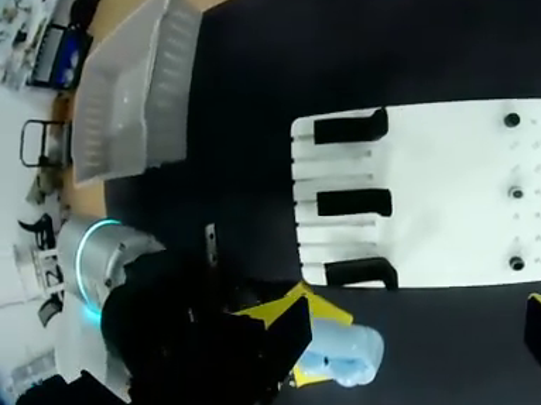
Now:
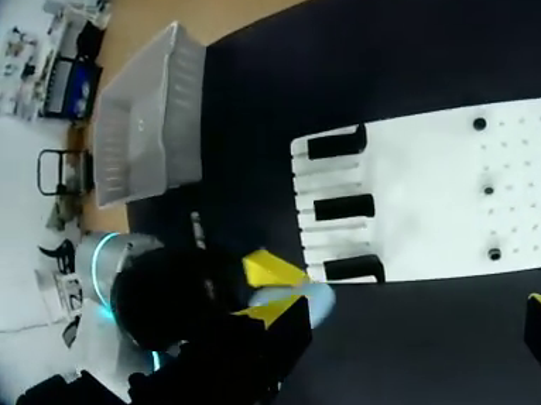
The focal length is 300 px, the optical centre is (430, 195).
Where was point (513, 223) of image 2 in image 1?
[537, 231]
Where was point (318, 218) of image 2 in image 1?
[321, 212]
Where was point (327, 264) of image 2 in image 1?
[328, 266]
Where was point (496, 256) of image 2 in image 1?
[518, 265]
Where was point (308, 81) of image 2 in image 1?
[317, 55]
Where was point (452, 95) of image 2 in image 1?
[478, 86]
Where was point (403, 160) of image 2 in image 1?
[423, 153]
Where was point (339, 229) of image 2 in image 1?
[343, 225]
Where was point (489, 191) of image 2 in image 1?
[516, 194]
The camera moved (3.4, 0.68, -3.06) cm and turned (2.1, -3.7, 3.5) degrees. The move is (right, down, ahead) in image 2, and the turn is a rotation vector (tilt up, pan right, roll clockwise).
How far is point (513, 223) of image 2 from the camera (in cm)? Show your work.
In image 1: (537, 231)
Lens distortion: too large to triangulate
Depth by eye ≈ 26.9 cm
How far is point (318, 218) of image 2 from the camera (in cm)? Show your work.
In image 1: (321, 212)
Lens distortion: too large to triangulate
Depth by eye ≈ 27.1 cm
